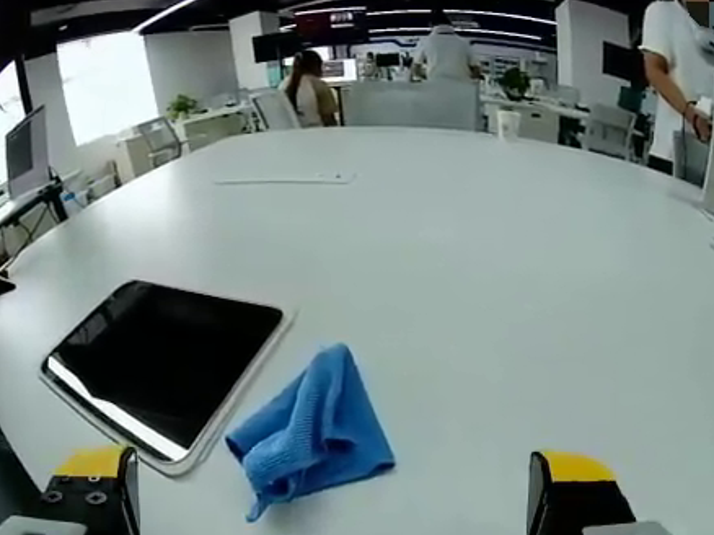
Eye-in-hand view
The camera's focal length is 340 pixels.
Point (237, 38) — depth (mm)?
4751 millimeters
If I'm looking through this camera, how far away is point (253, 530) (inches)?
5.1 inches
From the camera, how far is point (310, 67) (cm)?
201.7 centimeters
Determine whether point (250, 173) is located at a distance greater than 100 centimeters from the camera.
No
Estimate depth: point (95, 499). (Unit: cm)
5.2 centimeters
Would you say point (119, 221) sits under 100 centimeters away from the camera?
Yes
